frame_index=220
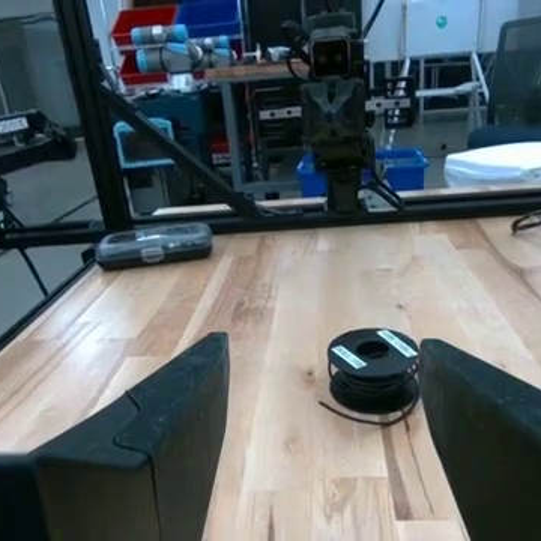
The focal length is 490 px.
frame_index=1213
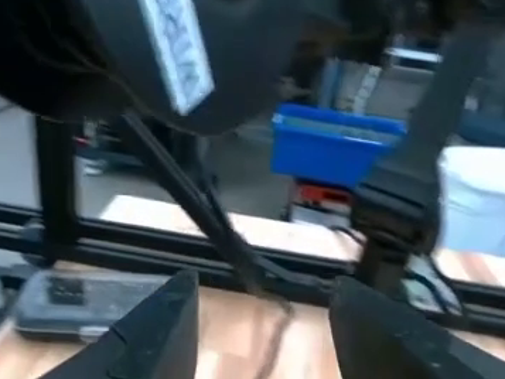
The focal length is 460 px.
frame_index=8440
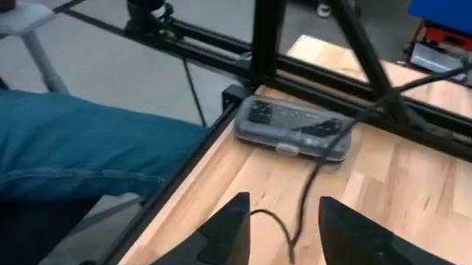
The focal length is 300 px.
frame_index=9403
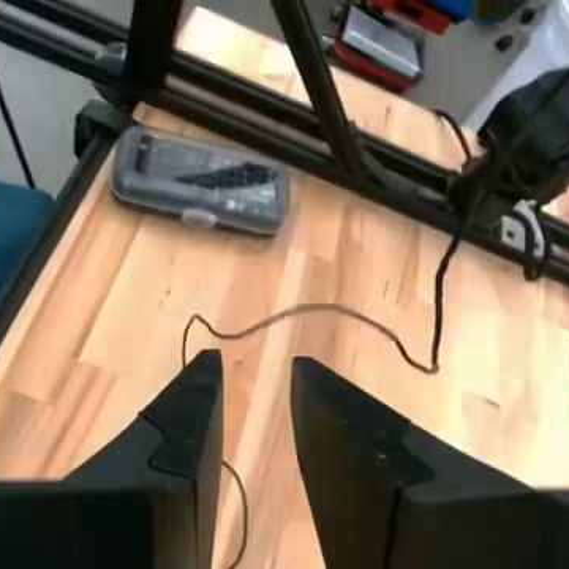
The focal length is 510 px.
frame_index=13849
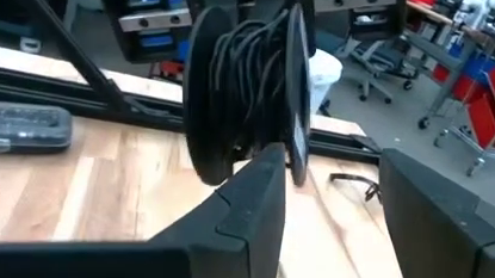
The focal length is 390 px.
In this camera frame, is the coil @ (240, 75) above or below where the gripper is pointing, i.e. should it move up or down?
Up.

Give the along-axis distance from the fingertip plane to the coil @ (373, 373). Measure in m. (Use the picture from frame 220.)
0.194 meters.

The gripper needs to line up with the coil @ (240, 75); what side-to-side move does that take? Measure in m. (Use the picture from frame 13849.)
Left: 0.031 meters.

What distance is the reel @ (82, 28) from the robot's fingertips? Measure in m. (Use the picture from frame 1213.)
0.074 meters.

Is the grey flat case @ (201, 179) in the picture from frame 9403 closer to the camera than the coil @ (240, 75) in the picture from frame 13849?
No.

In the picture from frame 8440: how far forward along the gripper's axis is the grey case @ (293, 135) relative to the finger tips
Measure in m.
0.275 meters.

